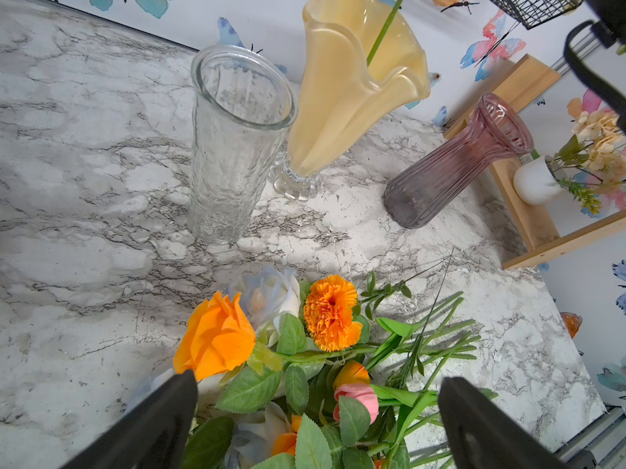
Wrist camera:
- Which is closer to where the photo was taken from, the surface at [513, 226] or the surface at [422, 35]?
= surface at [422, 35]
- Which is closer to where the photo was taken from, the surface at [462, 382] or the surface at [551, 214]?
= surface at [462, 382]
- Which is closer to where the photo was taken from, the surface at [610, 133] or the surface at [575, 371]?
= surface at [610, 133]
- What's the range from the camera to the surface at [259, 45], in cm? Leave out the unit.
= 49.2
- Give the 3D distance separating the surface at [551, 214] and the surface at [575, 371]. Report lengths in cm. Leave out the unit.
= 32.1
